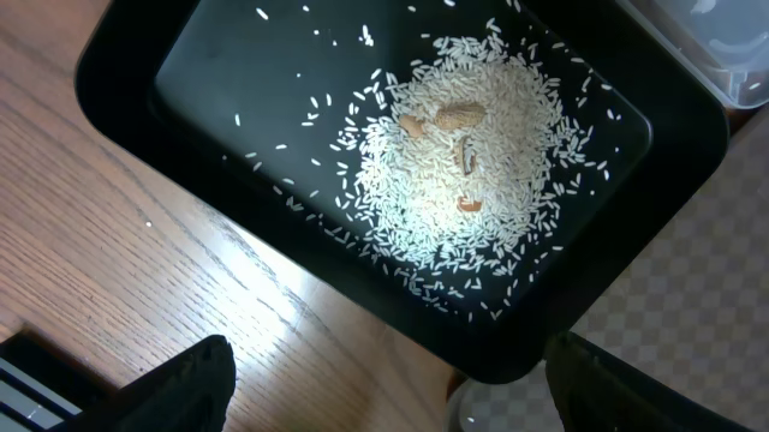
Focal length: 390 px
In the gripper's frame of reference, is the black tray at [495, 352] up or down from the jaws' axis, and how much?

It's 110 millimetres down in the gripper's frame.

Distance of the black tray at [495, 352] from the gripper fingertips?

My estimate: 170 millimetres.

